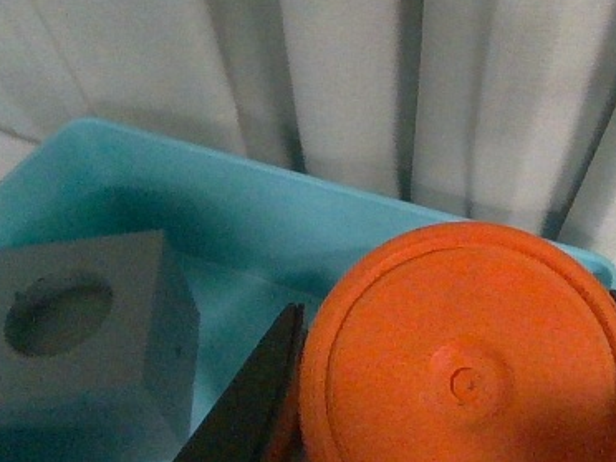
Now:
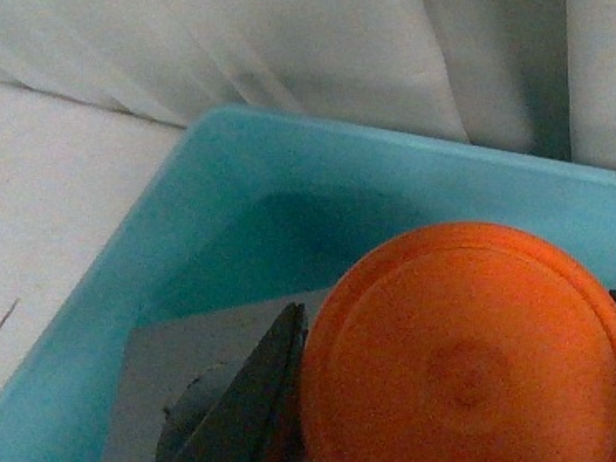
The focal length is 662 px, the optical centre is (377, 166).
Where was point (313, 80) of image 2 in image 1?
[151, 112]
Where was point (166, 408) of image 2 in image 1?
[17, 293]
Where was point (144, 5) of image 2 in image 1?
[41, 45]
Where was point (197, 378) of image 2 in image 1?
[42, 278]
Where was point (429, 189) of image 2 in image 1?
[213, 186]
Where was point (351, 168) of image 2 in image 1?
[167, 169]
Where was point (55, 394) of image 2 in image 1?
out of view
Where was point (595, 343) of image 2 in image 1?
moved
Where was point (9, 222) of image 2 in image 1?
out of view
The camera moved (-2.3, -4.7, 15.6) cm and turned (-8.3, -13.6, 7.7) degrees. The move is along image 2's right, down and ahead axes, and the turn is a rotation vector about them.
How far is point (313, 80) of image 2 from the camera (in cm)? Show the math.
Match in image 1: (151, 112)
Lens distortion: small
Without the rotation = (151, 112) rotated by (8.3, 13.6, -7.7) degrees = (302, 39)
Shift in y = 39 − 80 = -41 px
Pixels from centre = 39 − 166 = -127 px
Depth = (focal length × move down − pixels from centre × move ahead) / shift = (662 × (-4.7) − (-127) × 15.6) / (-41) = (-3111.4 − (-1981.2)) / (-41) = -1130.2 / (-41) = 27.6 cm
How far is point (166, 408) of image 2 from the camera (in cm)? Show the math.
Match in image 1: (17, 293)
Lens distortion: small
Without the rotation = (17, 293) rotated by (8.3, 13.6, -7.7) degrees = (216, 221)
Shift in y = 221 − 408 = -187 px
Pixels from centre = 221 − 166 = 55 px
Depth = (focal length × move down − pixels from centre × move ahead) / shift = (662 × (-4.7) − 55 × 15.6) / (-187) = (-3111.4 − 858) / (-187) = -3969.4 / (-187) = 21.2 cm
